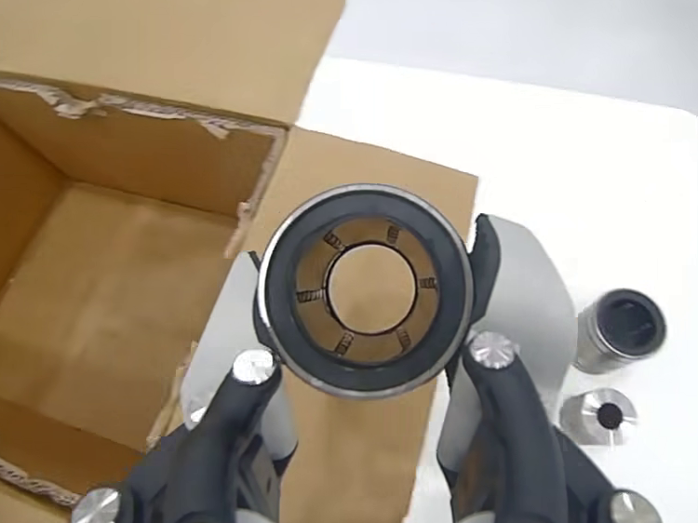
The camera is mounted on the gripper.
range to the black ringed bore located at column 368, row 356 = 100 millimetres.
required jaw opening for the black ringed bore located at column 368, row 356 = 47 millimetres.
gripper opening for the metal sleeve located at column 293, row 287 = 47 millimetres.
line length the metal sleeve located at column 293, row 287 to the black ringed bore located at column 368, row 356 = 23 millimetres.
